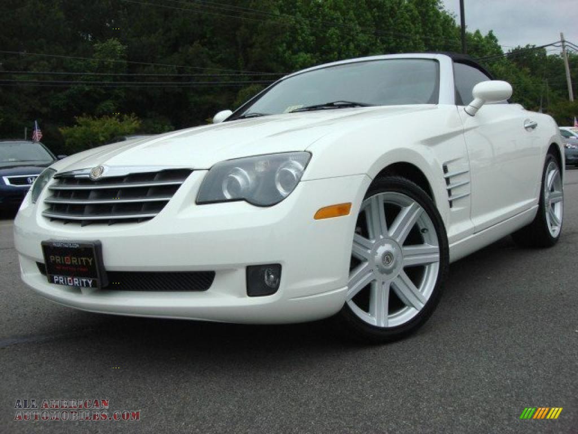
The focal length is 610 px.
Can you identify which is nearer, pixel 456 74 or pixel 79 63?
pixel 456 74

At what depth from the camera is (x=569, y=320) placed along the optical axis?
3107 mm

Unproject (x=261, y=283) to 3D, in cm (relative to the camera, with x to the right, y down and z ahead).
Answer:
(-11, 26, 239)

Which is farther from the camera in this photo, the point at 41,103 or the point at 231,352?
the point at 41,103

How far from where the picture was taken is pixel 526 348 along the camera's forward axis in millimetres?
2713

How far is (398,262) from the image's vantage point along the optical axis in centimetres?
284

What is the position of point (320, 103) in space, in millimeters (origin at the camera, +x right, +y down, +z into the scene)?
(203, -723, 3889)

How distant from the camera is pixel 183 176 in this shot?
253 cm

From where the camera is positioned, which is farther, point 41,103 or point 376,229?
point 41,103

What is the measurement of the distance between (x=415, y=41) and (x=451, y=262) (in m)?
48.9

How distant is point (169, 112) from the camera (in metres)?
50.8

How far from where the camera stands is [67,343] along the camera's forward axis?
3.04 meters

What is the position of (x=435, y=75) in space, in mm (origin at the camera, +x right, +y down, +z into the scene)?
(916, -885, 3826)

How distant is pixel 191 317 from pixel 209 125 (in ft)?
5.42

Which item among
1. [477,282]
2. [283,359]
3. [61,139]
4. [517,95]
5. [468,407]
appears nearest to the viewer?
[468,407]

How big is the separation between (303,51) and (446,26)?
608 inches

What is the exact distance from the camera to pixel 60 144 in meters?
45.4

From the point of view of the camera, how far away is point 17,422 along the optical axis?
2.18 metres

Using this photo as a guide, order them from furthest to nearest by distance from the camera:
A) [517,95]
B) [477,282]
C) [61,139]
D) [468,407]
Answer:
[517,95] → [61,139] → [477,282] → [468,407]

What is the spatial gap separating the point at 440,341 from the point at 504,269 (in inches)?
68.8

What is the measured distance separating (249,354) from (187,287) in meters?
0.50

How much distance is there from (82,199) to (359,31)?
4599cm

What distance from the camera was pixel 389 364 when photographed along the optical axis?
2.58m
